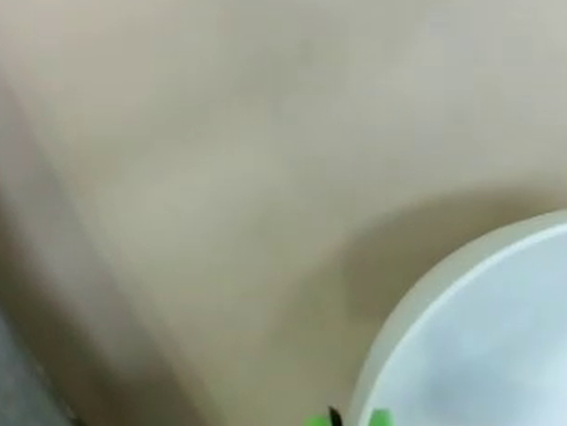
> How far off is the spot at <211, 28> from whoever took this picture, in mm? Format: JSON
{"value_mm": 158}
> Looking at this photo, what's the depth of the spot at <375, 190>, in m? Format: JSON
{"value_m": 0.174}
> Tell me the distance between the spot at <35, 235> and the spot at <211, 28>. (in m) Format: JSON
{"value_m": 0.069}
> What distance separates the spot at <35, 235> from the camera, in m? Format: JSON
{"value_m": 0.164}
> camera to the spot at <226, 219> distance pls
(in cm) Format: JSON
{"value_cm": 17.1}
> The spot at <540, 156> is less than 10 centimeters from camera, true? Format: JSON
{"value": false}
